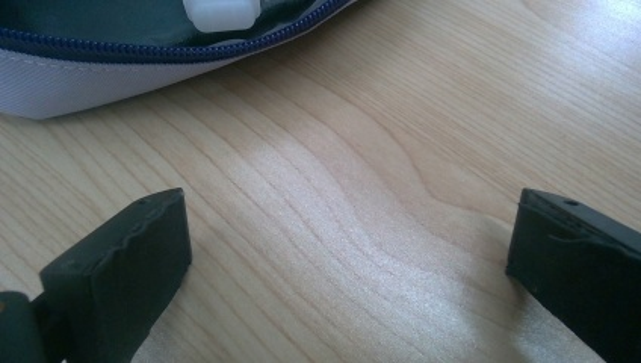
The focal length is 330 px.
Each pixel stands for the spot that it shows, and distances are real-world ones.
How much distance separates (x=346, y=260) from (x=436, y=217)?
0.102ft

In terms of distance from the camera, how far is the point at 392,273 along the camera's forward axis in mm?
94

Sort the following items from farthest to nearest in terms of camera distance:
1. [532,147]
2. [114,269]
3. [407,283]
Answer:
[532,147] → [407,283] → [114,269]

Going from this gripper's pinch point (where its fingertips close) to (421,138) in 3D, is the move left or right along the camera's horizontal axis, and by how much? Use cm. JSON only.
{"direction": "right", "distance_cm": 2.6}

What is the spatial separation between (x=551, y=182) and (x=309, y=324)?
0.089 meters

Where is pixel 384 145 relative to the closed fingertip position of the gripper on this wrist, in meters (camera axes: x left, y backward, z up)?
(-0.013, -0.001, 0.019)

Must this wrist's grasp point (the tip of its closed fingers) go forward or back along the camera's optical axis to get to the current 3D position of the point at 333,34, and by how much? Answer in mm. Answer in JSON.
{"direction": "forward", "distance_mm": 26}

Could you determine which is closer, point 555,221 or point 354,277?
point 555,221

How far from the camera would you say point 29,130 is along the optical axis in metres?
0.117

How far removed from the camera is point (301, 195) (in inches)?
4.12

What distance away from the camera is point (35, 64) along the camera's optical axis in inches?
3.61

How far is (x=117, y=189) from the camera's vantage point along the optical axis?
10.6 cm

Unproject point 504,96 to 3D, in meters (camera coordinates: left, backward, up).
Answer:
(-0.069, -0.123, 0.032)

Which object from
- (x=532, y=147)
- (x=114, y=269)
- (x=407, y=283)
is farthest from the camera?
(x=532, y=147)

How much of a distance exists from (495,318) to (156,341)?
9.1 cm

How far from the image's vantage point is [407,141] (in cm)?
11.4

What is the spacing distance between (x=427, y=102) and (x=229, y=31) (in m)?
0.075

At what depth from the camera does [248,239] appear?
98 millimetres

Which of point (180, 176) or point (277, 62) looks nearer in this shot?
point (180, 176)

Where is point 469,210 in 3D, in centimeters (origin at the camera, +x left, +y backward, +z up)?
(-4.7, -10.2, -0.9)

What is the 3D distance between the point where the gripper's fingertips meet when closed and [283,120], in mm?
36

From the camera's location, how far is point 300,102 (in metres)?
0.122

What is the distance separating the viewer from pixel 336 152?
0.112 m

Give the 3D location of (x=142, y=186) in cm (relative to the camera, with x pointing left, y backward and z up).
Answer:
(5.8, -10.7, -0.2)

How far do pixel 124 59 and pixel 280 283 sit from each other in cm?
7.8

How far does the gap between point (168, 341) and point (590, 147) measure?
146mm

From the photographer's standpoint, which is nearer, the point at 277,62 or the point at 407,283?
the point at 407,283
